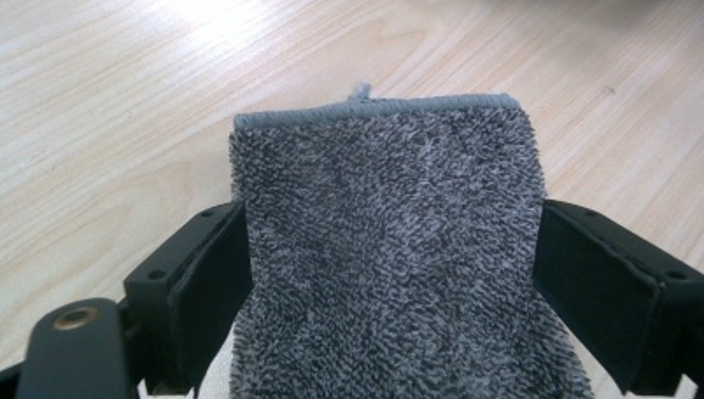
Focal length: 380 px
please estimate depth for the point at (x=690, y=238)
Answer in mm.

Approximately 149 mm

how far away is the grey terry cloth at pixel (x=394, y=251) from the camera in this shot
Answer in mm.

Approximately 120 mm

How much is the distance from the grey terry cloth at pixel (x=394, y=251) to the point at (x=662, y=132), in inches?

Approximately 5.7 in

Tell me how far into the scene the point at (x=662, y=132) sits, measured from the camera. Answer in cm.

Approximately 17.0 cm

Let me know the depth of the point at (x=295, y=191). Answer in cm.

Approximately 13.2 cm

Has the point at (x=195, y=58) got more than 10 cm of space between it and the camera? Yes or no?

Yes

